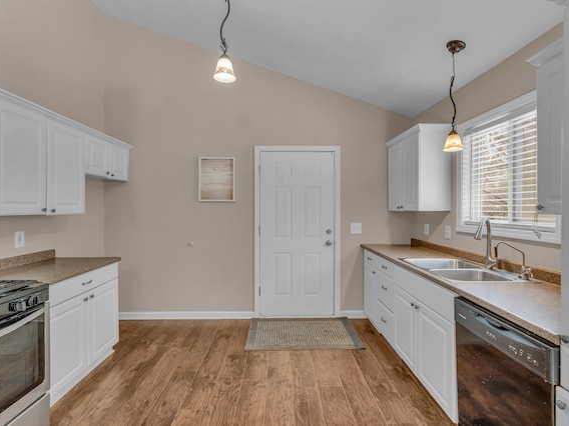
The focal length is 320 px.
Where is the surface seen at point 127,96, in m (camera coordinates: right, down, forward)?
(-1.85, -1.37, 3.70)

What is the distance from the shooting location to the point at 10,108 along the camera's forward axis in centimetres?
202

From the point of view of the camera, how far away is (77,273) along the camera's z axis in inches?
90.5

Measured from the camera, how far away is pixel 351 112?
383 centimetres

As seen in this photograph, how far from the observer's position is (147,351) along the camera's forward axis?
9.66 ft

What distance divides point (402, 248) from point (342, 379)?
1.65 meters

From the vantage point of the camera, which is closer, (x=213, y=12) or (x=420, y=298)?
(x=420, y=298)

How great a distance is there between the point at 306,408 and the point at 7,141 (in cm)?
262

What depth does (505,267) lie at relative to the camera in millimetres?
2356

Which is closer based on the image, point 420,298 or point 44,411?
point 44,411

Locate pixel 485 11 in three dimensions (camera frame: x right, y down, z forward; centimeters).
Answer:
(125, -126, 198)

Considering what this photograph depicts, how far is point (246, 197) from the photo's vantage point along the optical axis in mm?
3787

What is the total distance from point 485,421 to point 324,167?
2783mm

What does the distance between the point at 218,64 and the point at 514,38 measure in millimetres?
2018

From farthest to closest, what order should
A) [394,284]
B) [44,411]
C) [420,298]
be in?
[394,284], [420,298], [44,411]

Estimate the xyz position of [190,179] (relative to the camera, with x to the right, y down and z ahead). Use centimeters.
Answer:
(-112, -40, 376)

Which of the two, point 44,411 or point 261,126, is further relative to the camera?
point 261,126

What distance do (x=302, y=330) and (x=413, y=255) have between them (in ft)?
4.64

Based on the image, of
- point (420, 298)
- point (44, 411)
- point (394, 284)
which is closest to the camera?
point (44, 411)

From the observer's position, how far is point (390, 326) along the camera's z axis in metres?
2.95

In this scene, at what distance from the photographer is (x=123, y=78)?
12.1 feet

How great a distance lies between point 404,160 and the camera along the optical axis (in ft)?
11.1

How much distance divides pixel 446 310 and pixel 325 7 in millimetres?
2322
